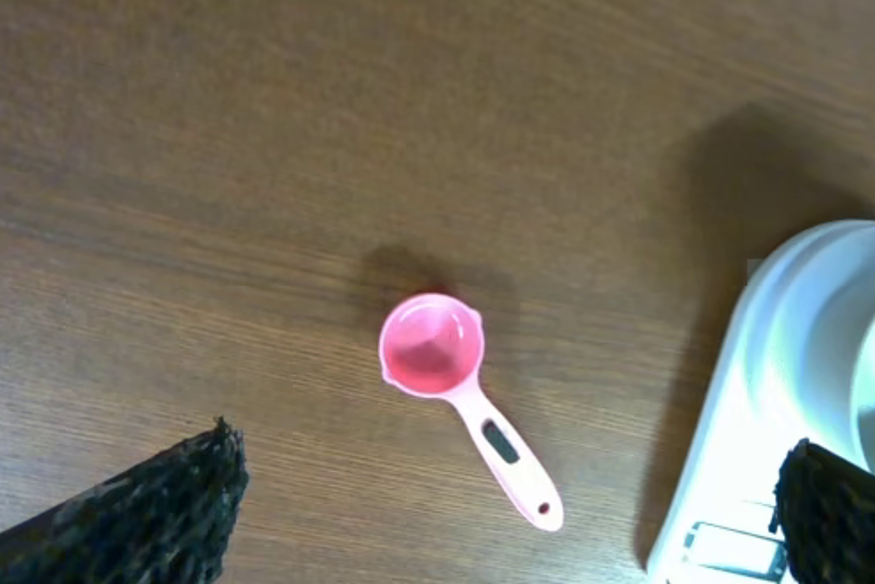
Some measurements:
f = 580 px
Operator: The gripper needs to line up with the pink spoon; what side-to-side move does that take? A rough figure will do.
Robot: 4cm left.
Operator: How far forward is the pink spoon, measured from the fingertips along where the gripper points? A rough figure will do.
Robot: Approximately 16cm.
